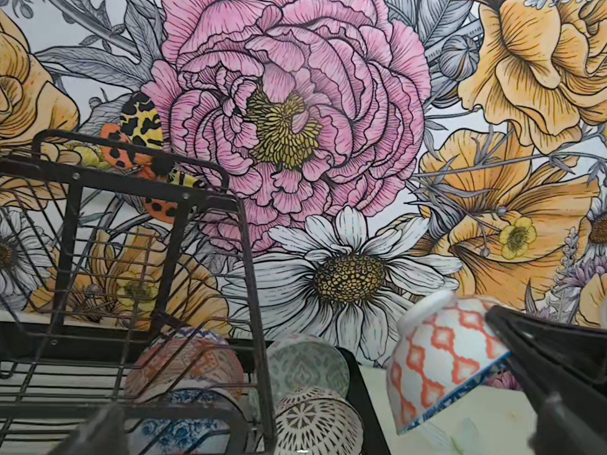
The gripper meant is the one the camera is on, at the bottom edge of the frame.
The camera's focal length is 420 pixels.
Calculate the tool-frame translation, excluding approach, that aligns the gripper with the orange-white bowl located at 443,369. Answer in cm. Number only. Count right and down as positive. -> 6.2, 10.3
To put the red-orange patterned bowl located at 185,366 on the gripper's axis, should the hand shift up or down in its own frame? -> down
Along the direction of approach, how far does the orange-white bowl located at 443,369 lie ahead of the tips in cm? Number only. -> 10.9
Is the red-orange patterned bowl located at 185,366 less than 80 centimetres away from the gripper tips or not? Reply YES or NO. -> YES
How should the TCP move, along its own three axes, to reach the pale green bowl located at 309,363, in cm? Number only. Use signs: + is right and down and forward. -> -2.9, 28.9, 28.3
